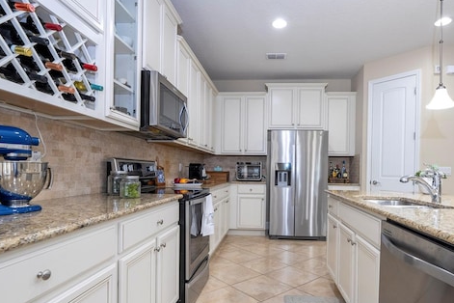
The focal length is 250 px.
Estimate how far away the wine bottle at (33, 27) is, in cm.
103.6
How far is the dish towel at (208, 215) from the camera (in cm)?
225.8
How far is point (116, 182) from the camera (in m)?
1.729
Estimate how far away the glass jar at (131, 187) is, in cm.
163.9
